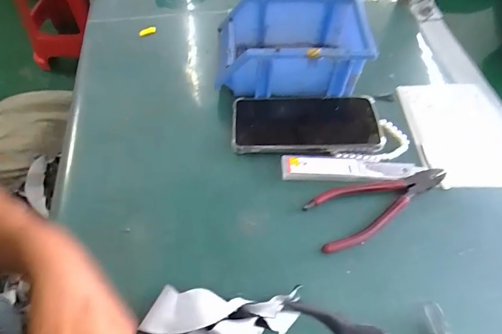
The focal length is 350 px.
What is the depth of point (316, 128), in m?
0.396
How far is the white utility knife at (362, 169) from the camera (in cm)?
37.4
